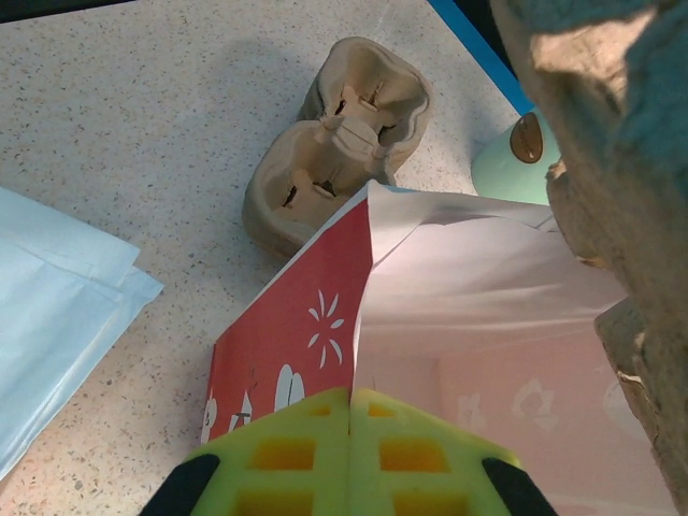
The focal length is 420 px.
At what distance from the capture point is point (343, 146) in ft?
1.076

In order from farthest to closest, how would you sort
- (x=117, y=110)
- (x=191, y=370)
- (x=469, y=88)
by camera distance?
(x=469, y=88) > (x=117, y=110) > (x=191, y=370)

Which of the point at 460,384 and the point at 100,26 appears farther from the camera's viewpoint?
the point at 100,26

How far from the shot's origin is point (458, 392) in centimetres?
33.2

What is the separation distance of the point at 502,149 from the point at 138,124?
0.373 metres

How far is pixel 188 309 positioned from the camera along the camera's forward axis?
0.326 m

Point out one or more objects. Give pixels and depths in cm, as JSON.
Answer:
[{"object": "red wall", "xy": [296, 321], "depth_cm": 14.1}]

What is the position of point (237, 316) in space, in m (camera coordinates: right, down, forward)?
(-0.086, 0.048, 0.339)

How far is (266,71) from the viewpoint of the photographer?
442 millimetres

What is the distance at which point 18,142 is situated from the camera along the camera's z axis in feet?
1.049

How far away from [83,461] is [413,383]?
0.243 metres

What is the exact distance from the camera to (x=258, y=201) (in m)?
0.284

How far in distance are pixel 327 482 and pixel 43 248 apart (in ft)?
0.853

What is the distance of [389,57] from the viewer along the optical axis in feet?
1.233

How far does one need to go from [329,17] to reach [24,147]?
367mm

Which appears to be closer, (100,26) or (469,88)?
(100,26)

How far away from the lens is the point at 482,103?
575mm

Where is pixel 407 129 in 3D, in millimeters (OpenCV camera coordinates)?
(55, -110, 358)
